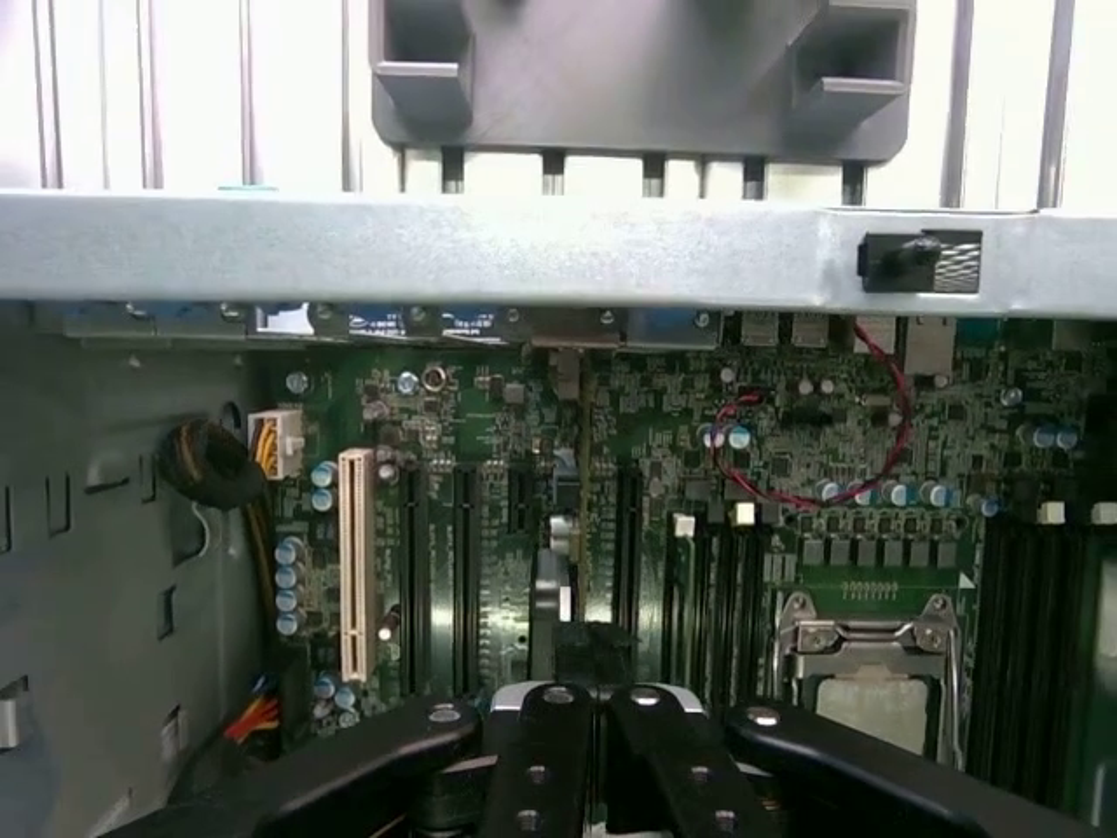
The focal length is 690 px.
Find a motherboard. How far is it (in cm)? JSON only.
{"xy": [770, 501], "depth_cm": 26.2}
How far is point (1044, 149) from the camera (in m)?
0.27
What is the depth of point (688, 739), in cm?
9.4
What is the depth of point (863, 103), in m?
0.24
